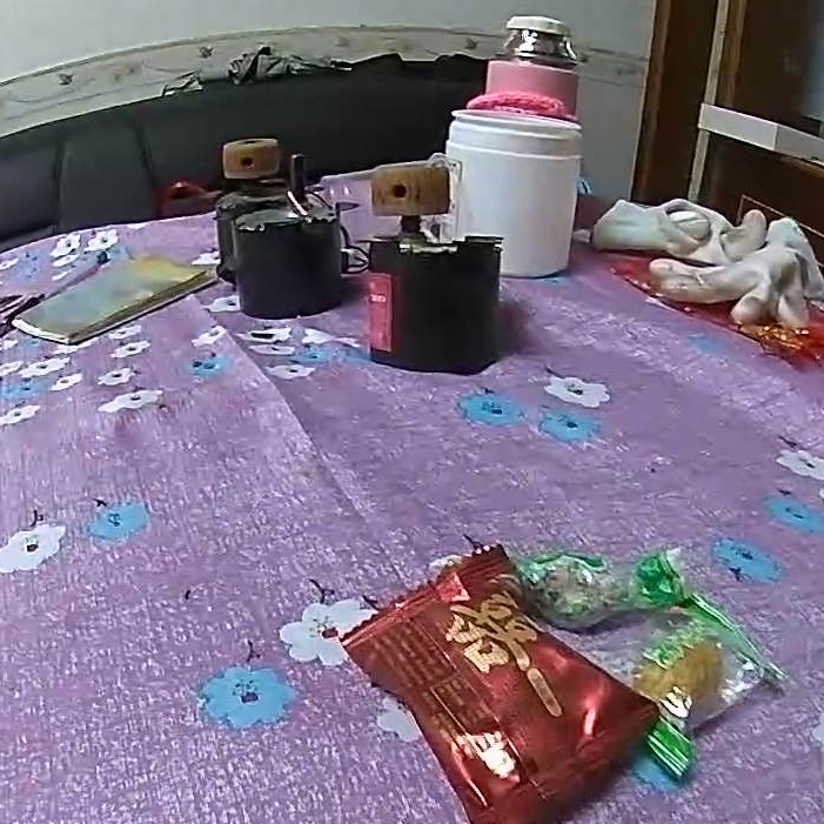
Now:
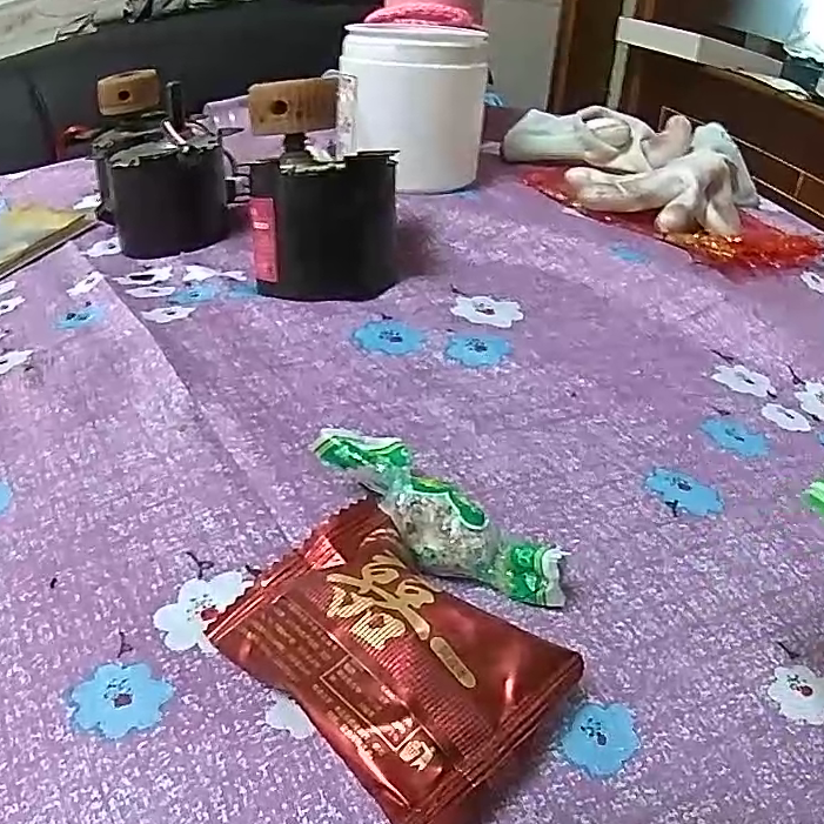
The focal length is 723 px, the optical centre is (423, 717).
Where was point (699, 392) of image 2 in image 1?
[764, 473]
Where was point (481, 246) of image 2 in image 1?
[573, 330]
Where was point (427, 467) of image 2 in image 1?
[523, 525]
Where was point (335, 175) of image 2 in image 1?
[447, 258]
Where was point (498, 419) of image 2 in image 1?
[586, 488]
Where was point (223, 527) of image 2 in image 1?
[344, 561]
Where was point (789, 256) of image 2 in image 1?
out of view
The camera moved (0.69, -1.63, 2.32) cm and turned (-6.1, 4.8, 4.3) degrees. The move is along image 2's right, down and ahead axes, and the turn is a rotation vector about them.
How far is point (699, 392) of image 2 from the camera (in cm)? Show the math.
Same point in image 1: (764, 473)
Lens distortion: too large to triangulate
Estimated depth: about 23.4 cm
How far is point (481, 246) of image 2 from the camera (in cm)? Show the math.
Same point in image 1: (573, 330)
Lens distortion: too large to triangulate
Estimated depth: about 27.1 cm
